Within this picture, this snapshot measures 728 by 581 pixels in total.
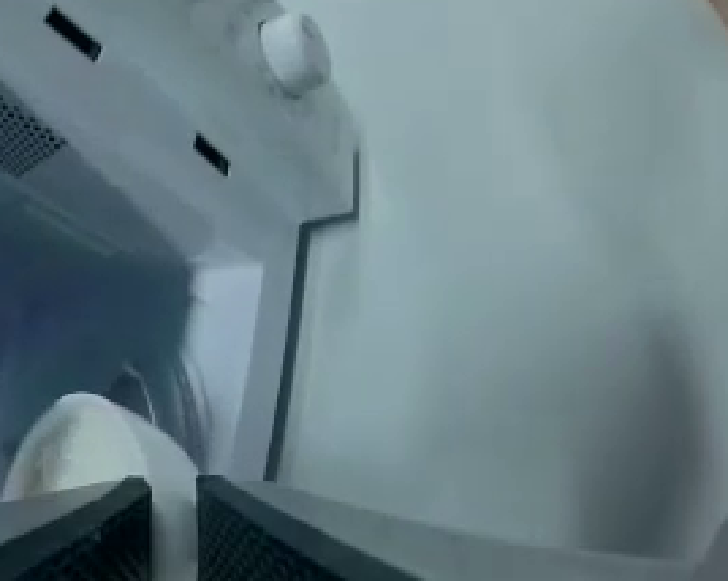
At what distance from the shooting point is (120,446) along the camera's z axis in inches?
4.25

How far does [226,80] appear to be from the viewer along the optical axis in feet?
0.489

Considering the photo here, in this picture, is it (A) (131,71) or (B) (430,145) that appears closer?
(A) (131,71)

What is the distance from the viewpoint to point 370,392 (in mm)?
210

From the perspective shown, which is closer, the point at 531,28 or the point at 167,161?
the point at 167,161

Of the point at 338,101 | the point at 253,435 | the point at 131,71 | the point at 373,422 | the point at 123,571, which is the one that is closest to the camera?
the point at 123,571

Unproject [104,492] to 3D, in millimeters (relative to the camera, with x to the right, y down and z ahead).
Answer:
(-62, 55, 85)

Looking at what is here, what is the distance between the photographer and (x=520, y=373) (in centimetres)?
19.1

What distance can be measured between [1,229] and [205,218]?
0.135 meters

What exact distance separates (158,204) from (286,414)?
129 mm

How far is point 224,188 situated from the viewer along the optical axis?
7.01 inches

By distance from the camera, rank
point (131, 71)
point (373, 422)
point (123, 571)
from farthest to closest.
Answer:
point (373, 422), point (131, 71), point (123, 571)

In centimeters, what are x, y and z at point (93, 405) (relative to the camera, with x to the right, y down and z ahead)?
(-8.7, 4.1, 11.5)

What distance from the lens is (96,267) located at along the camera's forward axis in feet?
0.721

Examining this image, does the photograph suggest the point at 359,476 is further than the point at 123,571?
Yes

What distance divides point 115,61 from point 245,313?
0.127 meters

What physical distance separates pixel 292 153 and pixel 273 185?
0.072 feet

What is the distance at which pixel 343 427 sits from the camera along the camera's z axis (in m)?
0.206

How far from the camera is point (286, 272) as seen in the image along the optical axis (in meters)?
0.221

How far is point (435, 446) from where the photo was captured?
0.190 meters

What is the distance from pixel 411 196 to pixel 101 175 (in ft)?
0.558

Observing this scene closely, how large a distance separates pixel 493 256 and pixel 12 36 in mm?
221

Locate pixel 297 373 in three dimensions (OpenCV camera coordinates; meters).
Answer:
(-0.035, 0.046, 0.226)
